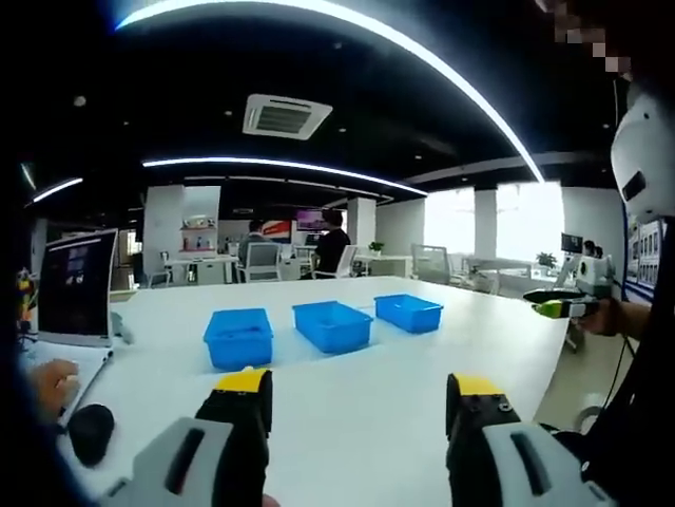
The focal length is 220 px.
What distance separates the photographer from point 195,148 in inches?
94.67

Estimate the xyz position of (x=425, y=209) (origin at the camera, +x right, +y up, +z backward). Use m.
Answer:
(1.632, 1.313, -4.533)

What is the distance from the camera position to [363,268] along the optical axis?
3.616 m

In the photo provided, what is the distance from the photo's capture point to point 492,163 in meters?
2.870

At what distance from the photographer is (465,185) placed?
3813mm

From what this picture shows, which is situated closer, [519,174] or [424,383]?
[424,383]

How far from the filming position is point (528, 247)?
9.652 feet

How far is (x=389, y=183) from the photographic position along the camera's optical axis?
162.51 inches

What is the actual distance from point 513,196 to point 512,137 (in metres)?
1.732

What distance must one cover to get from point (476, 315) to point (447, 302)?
170mm

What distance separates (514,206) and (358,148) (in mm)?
2954

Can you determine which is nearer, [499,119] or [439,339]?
[439,339]

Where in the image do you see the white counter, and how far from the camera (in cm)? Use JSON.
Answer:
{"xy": [359, 423], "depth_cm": 20.6}

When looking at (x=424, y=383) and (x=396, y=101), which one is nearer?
(x=424, y=383)

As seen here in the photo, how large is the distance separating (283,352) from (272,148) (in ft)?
11.403

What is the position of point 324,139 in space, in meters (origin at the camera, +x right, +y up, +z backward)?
(-0.381, 1.877, -2.808)

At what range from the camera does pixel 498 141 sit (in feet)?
7.265

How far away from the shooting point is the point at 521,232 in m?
3.048
